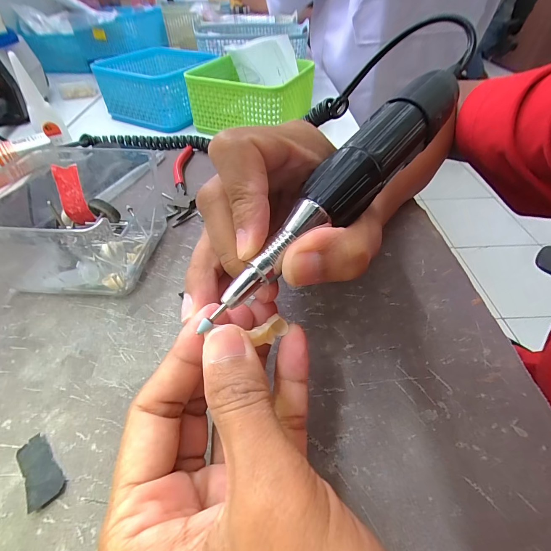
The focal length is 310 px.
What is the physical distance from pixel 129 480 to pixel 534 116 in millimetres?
343

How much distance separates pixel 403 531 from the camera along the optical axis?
0.123 m

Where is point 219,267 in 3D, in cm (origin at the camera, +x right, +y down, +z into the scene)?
(-2.4, -0.3, 13.4)

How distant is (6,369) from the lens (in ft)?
0.563

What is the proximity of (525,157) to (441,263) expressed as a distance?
12.7 cm

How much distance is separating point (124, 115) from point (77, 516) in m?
0.442

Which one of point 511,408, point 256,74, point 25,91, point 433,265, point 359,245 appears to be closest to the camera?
point 359,245

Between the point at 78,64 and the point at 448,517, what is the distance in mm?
795

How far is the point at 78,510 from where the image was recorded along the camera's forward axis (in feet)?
0.420

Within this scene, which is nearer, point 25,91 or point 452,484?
point 452,484

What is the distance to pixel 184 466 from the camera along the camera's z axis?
0.368 feet

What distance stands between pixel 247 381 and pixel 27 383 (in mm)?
144

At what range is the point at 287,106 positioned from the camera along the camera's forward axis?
365 millimetres

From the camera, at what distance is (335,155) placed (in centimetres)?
13.5

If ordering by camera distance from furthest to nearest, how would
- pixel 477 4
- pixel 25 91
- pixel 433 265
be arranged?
pixel 477 4 → pixel 25 91 → pixel 433 265

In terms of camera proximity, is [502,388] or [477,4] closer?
[502,388]

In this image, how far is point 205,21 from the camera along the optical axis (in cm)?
48.8

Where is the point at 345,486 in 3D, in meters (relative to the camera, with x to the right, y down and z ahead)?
(0.031, 0.092, 0.133)

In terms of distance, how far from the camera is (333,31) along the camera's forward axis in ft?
1.834

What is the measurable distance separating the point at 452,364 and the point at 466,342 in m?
0.020

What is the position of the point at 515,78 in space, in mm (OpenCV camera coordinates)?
(205, -169, 263)

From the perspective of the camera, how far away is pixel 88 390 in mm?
163

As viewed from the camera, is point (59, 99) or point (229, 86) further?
point (59, 99)
